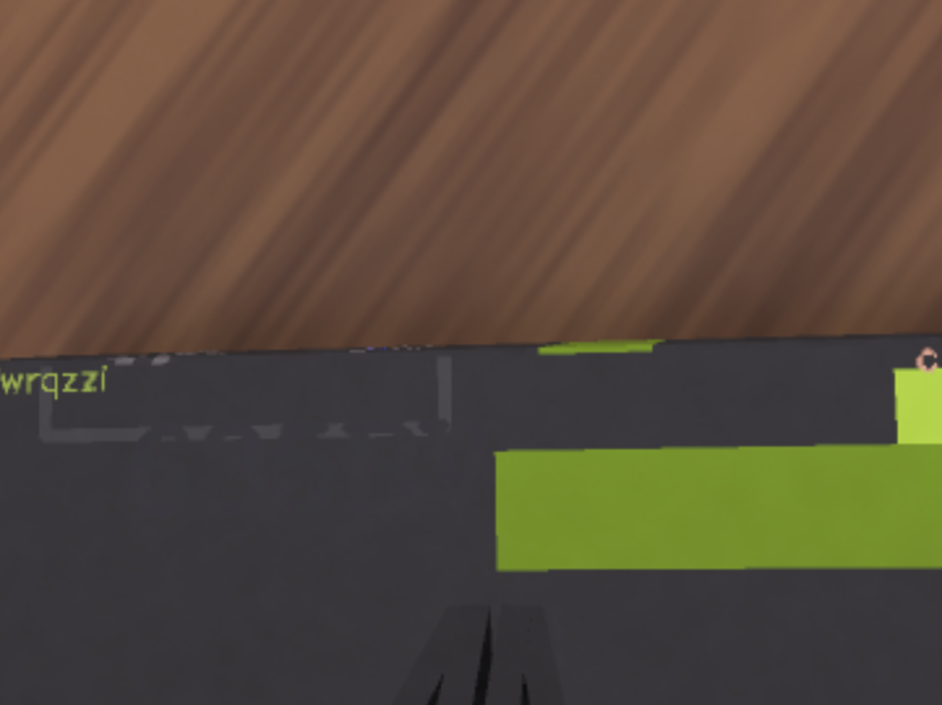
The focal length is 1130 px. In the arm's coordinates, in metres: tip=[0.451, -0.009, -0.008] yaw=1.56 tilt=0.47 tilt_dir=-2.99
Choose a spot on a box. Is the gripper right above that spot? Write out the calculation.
Box: pixel (622, 492)
Where the gripper would land: (583, 511)
Gap right in the picture ≈ 0.005 m
Gap up in the picture ≈ 0.002 m
Picture right, in the arm's axes = (cos(yaw), sin(yaw)) = (cos(1.56), sin(1.56)) = (0.011, 1.000)
Picture up, in the arm's axes = (-sin(yaw), cos(yaw)) = (-1.000, 0.011)
Move = gap right × picture right + gap up × picture up = 0.005 × (0.011, 1.000) + 0.002 × (-1.000, 0.011) = (-0.002, 0.005) m
New position = tip + move = (0.451, -0.009) + (-0.002, 0.005) = (0.449, -0.004) m
Length of the move = √((-0.002)² + 0.005²) = 0.005 m
Lined up (within 0.02 m)? 0.005 < 0.02, so yes
